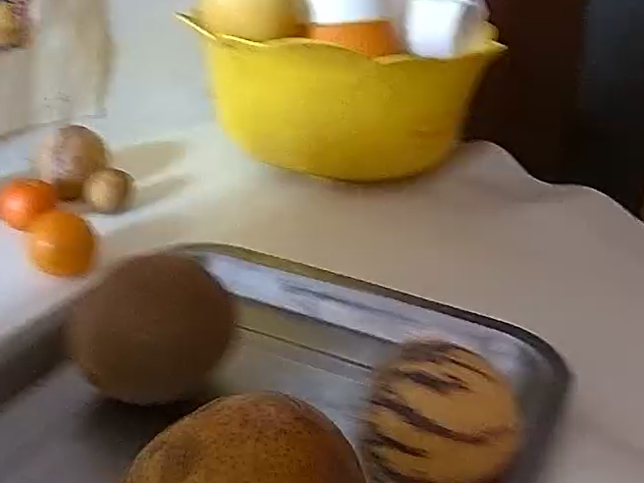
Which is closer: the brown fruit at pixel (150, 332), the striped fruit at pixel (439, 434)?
The striped fruit, it seems.
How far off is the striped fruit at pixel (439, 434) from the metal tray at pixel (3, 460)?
Just about 15.0 cm.
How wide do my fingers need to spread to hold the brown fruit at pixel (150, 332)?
Approximately 6.0 cm.
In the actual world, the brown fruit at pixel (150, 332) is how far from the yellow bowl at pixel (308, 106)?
Looks like 22.3 cm.
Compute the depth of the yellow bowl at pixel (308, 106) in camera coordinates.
Its depth is about 42.0 cm.
